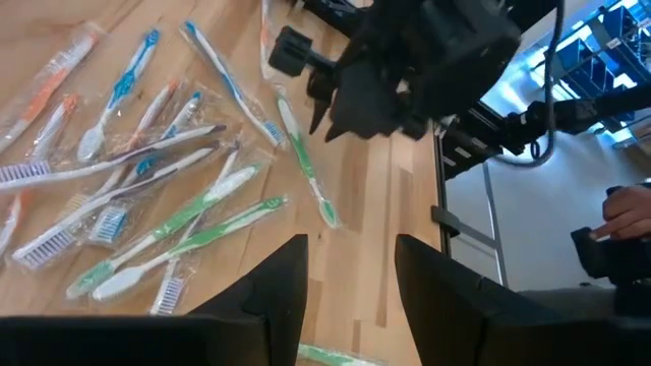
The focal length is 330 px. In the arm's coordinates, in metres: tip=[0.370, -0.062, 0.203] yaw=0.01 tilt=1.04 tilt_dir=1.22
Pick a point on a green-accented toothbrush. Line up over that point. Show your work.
Green-accented toothbrush: pixel (127, 278)
Spot straight below the gripper: (203, 335)
Gap right in the image ≈ -0.065 m
Gap up in the image ≈ 0.035 m
Image right, in the arm's axes = (cos(yaw), sin(yaw)) = (cos(0.01), sin(0.01)) = (1.000, 0.010)
Image up, in the arm's axes = (-sin(yaw), cos(yaw)) = (-0.010, 1.000)
Move = gap right × image right + gap up × image up = -0.065 × (1.000, 0.010) + 0.035 × (-0.010, 1.000) = (-0.065, 0.034) m
Goal = tip + move = (0.370, -0.062) + (-0.065, 0.034) = (0.305, -0.028) m
Length of the move = √((-0.065)² + 0.034²) = 0.073 m
Lined up before moving (within 0.02 m)? 0.073 ≥ 0.02, so no
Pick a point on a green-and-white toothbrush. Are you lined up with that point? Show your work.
Green-and-white toothbrush: pixel (225, 186)
Spot straight below the gripper: (203, 335)
Gap right in the image ≈ -0.010 m, ignoring height (the point only appears right of the landing spot because of the viewpoint)
Gap up in the image ≈ 0.129 m
Image right, in the arm's axes = (cos(yaw), sin(yaw)) = (cos(0.01), sin(0.01)) = (1.000, 0.010)
Image up, in the arm's axes = (-sin(yaw), cos(yaw)) = (-0.010, 1.000)
Move = gap right × image right + gap up × image up = -0.010 × (1.000, 0.010) + 0.129 × (-0.010, 1.000) = (-0.011, 0.129) m
Goal = tip + move = (0.370, -0.062) + (-0.011, 0.129) = (0.359, 0.067) m
Length of the move = √((-0.011)² + 0.129²) = 0.129 m
Lined up (within 0.02 m)? 0.129 ≥ 0.02, so no
